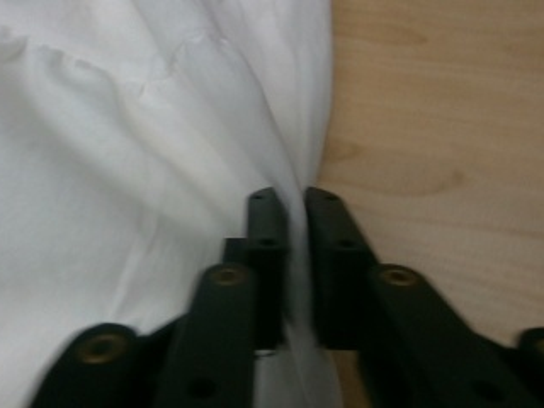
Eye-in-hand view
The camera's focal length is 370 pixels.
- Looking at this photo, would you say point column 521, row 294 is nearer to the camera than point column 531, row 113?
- Yep
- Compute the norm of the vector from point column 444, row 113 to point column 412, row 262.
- 5.7 cm
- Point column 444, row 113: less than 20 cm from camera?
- Yep
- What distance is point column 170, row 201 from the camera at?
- 12.2 cm
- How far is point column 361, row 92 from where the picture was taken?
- 13.8 cm
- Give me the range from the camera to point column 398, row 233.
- 11.4 cm
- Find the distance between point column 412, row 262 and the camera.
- 11.0 cm
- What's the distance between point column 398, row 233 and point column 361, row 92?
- 5.6 cm
